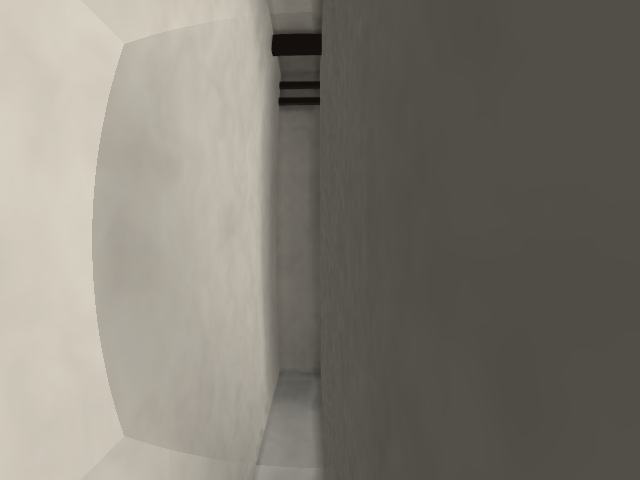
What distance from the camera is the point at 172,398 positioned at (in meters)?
1.035

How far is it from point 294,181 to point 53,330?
15.189ft

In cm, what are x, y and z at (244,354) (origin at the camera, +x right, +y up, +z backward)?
(-68.4, -103.7, -242.8)

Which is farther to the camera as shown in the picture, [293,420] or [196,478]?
[293,420]

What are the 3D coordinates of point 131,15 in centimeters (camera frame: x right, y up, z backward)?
(-64.6, 76.9, -63.0)

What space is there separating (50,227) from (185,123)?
0.935 metres

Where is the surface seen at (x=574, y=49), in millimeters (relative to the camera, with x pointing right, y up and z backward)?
(119, 89, -76)

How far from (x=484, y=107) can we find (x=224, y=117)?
2.013 meters

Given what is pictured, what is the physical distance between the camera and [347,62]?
0.900 m

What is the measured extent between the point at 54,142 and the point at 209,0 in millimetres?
1424

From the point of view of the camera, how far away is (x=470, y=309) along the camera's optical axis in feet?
0.654

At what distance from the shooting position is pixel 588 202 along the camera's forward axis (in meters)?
0.089

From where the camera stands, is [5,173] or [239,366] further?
[239,366]

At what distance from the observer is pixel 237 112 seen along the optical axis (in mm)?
2178

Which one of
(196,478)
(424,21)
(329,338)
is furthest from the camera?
(329,338)

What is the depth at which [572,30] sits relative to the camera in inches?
2.86

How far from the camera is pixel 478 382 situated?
0.174 m

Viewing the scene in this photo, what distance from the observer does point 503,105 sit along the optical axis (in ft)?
0.478

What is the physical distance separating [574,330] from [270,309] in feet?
13.858

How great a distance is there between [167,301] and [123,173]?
0.580 m

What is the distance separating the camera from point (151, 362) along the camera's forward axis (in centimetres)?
91.9

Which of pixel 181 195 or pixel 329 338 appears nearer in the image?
pixel 181 195

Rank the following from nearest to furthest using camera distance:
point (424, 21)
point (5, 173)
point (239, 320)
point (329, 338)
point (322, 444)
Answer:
point (424, 21) → point (5, 173) → point (329, 338) → point (239, 320) → point (322, 444)
